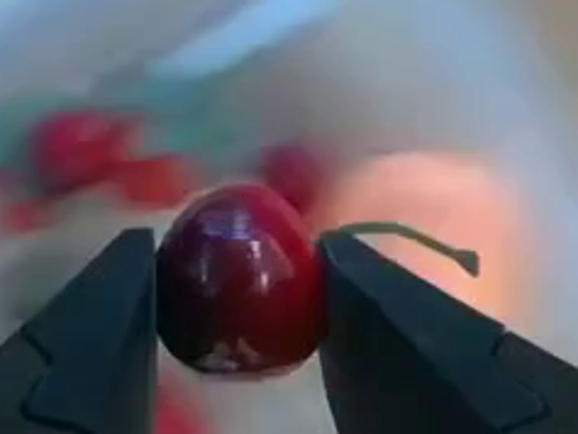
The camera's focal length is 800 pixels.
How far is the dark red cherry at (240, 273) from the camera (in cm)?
10.3
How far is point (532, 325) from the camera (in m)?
0.239
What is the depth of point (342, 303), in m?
0.092
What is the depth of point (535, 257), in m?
0.236
